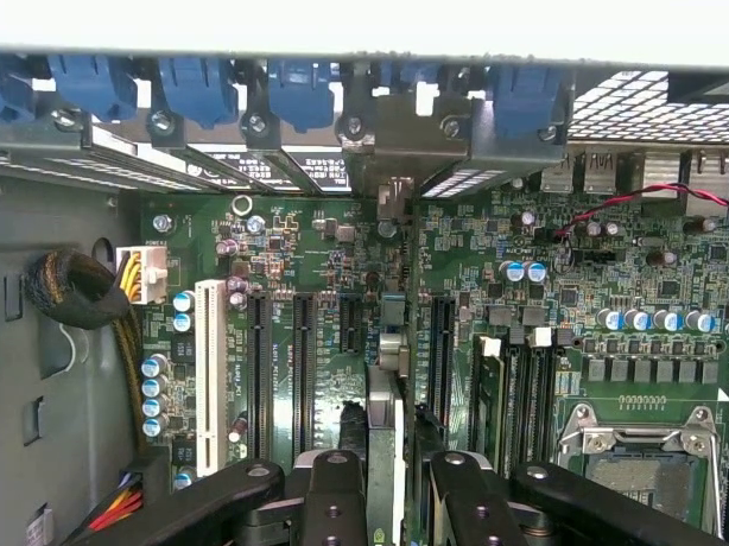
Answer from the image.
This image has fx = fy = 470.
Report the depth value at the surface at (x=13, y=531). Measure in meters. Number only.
0.147
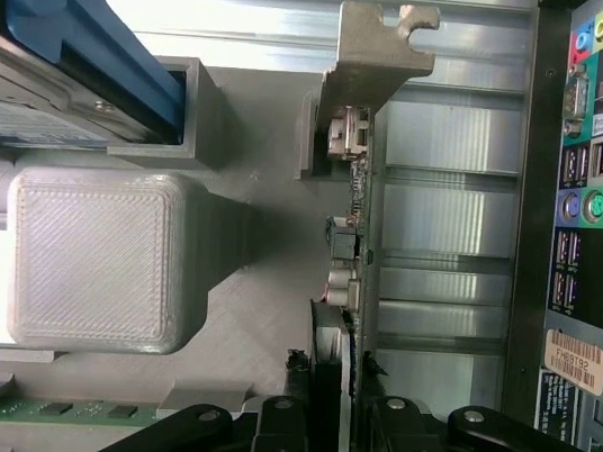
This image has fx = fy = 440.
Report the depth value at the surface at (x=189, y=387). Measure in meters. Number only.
0.207
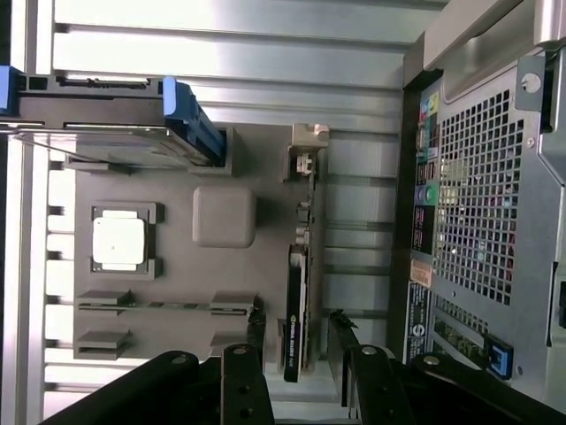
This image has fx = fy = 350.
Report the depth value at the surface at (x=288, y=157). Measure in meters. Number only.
0.260
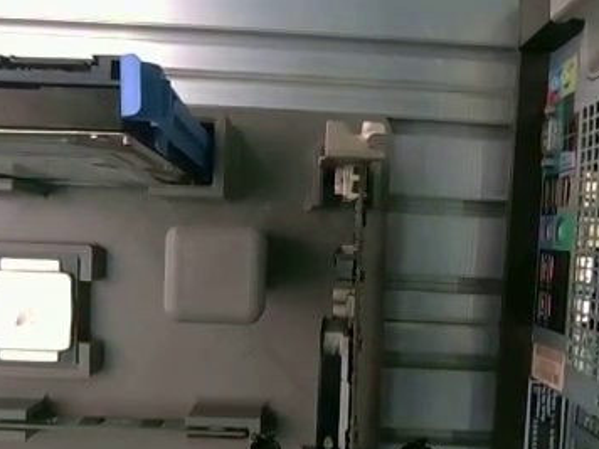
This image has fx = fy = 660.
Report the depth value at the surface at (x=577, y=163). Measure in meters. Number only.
0.284
